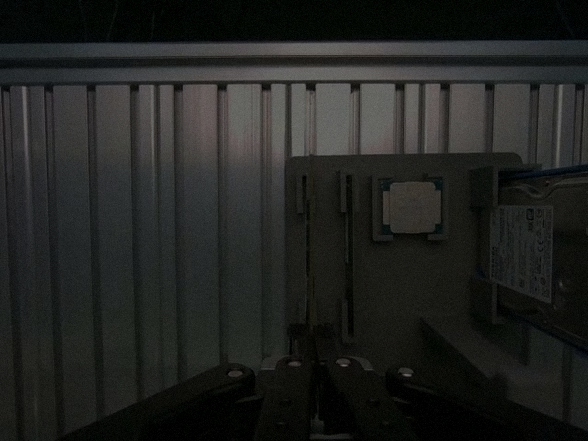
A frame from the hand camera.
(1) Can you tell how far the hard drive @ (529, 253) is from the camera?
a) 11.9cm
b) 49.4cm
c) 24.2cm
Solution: c) 24.2cm
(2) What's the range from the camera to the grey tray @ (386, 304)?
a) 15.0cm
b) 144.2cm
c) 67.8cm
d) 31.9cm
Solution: d) 31.9cm
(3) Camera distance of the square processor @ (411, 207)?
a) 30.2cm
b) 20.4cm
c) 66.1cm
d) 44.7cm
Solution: a) 30.2cm
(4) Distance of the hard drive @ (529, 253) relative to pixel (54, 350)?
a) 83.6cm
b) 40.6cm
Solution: b) 40.6cm
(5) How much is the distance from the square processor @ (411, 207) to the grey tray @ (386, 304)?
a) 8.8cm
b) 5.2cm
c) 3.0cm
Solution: a) 8.8cm
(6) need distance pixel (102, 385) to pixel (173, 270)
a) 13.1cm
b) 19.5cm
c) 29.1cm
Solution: a) 13.1cm
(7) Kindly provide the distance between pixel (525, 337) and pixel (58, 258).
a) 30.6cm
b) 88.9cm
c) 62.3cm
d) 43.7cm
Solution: d) 43.7cm
